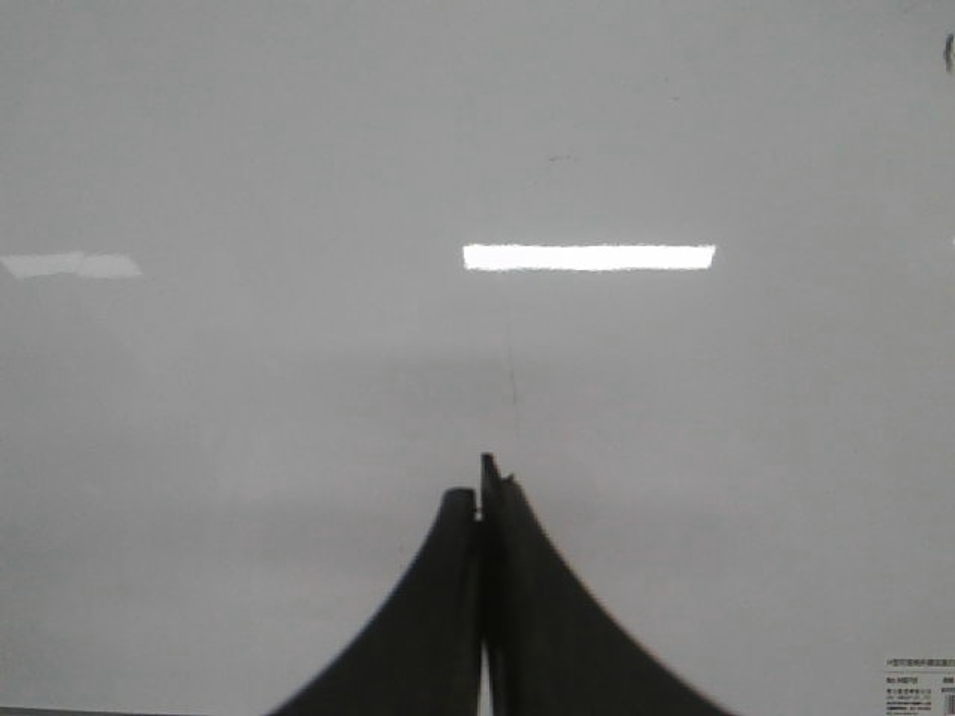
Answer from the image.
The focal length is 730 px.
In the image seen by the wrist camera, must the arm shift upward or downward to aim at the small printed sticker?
Down
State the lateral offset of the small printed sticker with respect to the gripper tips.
18.7 cm right
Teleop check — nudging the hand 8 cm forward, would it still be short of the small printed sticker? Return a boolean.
True
